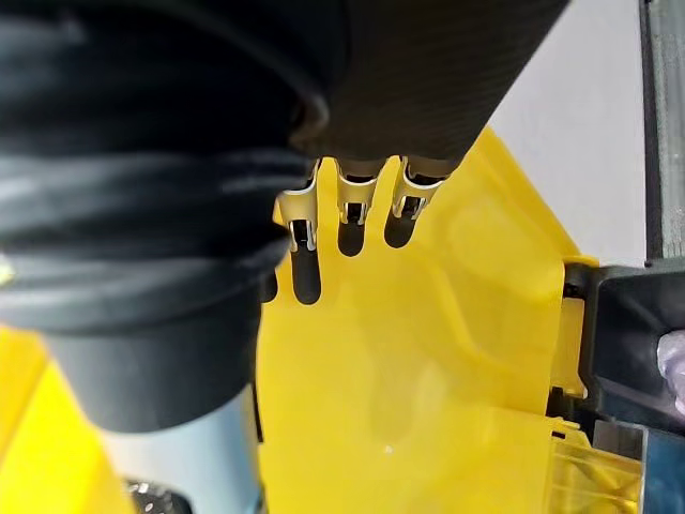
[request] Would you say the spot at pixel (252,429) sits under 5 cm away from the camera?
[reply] No.
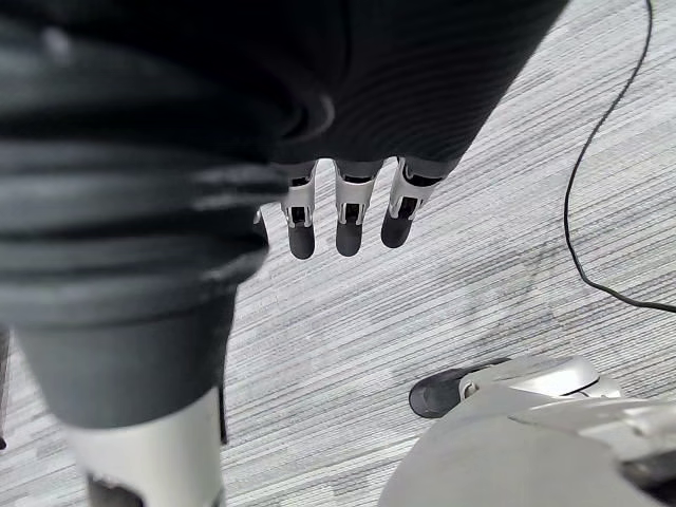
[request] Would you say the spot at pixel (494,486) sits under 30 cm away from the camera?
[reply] Yes.
